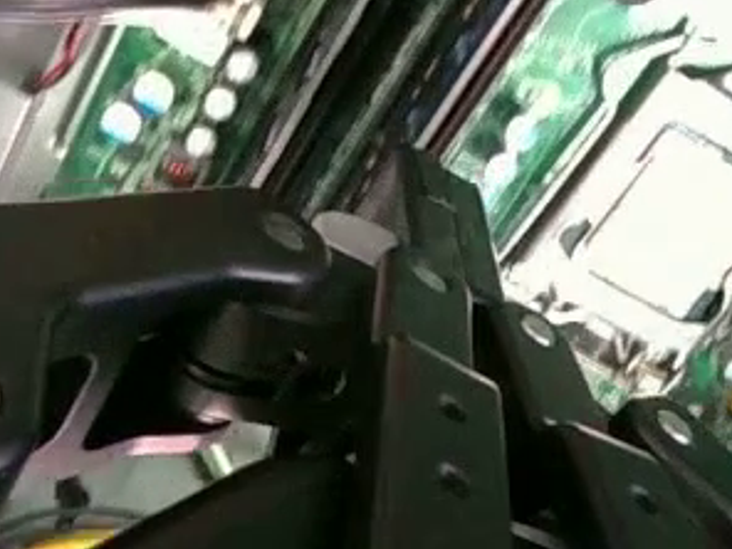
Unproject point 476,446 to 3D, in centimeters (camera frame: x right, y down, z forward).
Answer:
(1.0, 1.6, 9.2)

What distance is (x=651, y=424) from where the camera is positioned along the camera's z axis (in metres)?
0.123

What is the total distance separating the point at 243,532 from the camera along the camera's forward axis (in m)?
0.079

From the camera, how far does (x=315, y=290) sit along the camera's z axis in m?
0.121

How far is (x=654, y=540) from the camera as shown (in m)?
0.090

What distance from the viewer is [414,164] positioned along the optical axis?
16.4cm

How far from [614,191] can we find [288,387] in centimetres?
10.9

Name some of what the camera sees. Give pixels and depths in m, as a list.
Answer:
- socket (686,218): 0.204 m

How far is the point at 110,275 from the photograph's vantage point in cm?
9.6

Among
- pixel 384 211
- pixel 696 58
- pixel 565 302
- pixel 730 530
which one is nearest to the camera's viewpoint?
pixel 730 530

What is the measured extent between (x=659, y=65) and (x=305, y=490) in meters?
0.137

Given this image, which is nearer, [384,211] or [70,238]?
[70,238]

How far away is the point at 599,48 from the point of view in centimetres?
19.3

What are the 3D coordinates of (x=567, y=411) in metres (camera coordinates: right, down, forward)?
(0.024, 0.016, 0.117)

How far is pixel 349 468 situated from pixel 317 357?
0.091ft

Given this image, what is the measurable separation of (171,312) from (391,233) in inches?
1.89

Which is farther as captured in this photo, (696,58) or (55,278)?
(696,58)

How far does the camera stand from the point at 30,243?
9.4 cm
